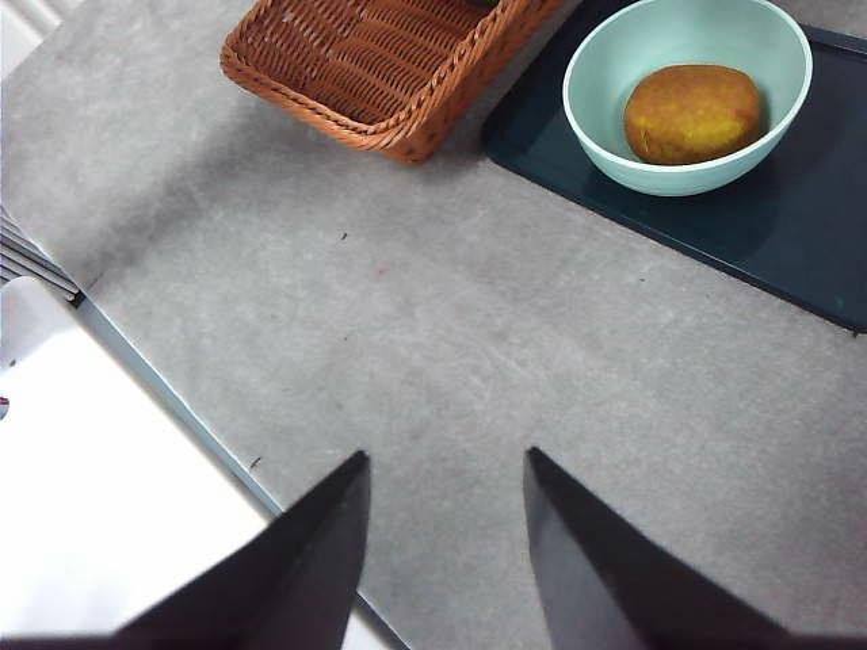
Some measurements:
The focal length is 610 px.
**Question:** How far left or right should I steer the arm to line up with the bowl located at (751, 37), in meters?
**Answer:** 0.165 m right.

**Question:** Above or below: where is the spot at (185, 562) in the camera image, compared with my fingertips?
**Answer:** Below.

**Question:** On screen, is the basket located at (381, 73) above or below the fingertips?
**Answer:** Above.

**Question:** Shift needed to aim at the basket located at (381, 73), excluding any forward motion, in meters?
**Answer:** 0.047 m left, then 0.080 m up.

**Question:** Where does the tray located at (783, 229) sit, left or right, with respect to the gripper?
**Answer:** Right.

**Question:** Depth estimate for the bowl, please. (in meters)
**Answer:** About 0.331 m.

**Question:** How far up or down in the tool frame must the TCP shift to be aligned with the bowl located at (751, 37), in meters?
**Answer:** 0.096 m up.

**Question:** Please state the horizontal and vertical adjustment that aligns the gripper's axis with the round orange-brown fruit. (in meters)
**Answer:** 0.129 m right, then 0.058 m up.

